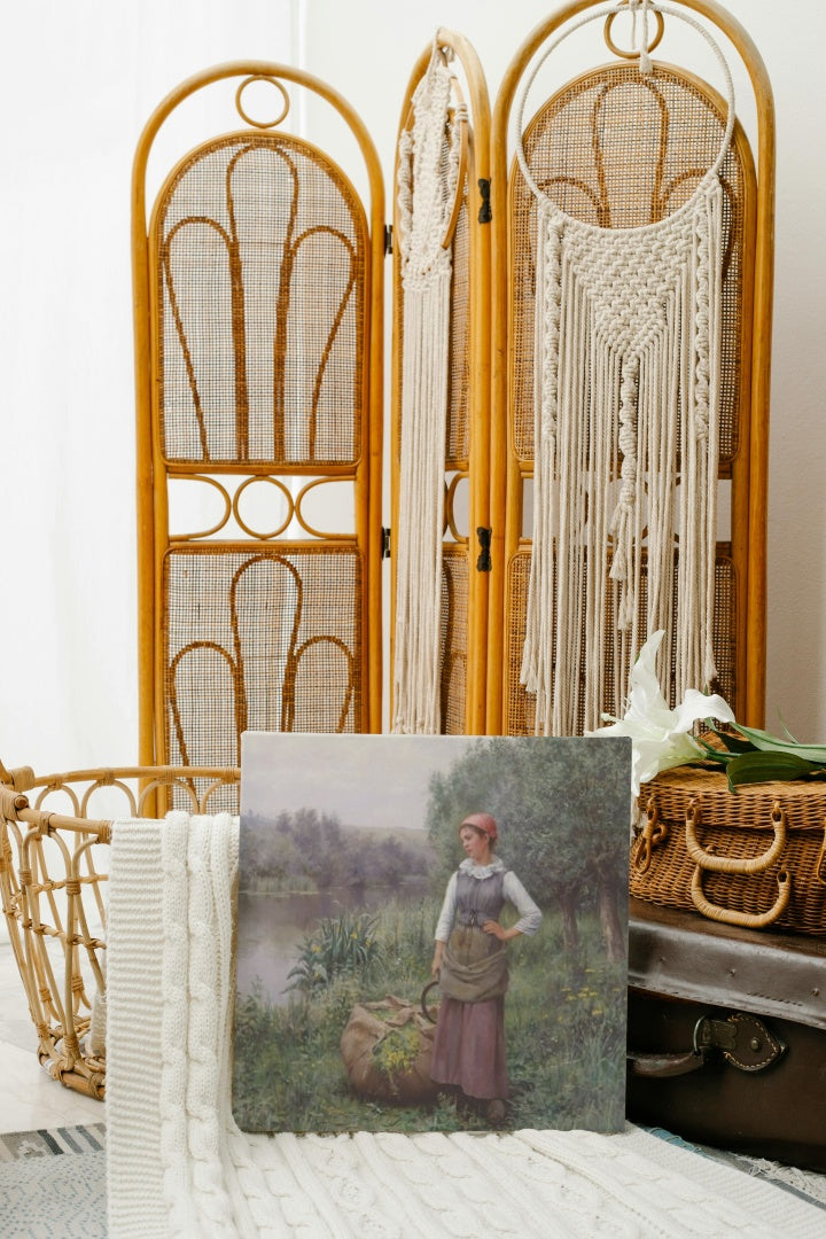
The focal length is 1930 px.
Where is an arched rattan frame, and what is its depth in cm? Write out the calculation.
Pixel: (260, 467)
Opposite edges: (235, 760), (260, 61)
Size in pixels = √((260 − 235)² + (760 − 61)²) = 699 px
Physical size ≈ 121.4 cm
Depth = focal length × physical size ÷ size in pixels = 1930 × 121.4 ÷ 699 = 335.2 cm
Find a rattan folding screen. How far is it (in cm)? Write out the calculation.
Pixel: (256, 429)
Opposite edges: (236, 761), (262, 62)
Size in pixels = √((262 − 236)² + (761 − 62)²) = 699 px
Physical size ≈ 121.2 cm
Depth = focal length × physical size ÷ size in pixels = 1930 × 121.2 ÷ 699 = 334.6 cm
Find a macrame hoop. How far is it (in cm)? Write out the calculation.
Pixel: (422, 384)
Opposite edges: (413, 731), (437, 47)
Size in pixels = √((437 − 413)² + (731 − 47)²) = 684 px
Physical size ≈ 114.6 cm
Depth = focal length × physical size ÷ size in pixels = 1930 × 114.6 ÷ 684 = 323.4 cm
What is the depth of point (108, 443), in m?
3.924
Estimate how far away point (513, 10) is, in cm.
368.4
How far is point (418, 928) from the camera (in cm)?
228.0
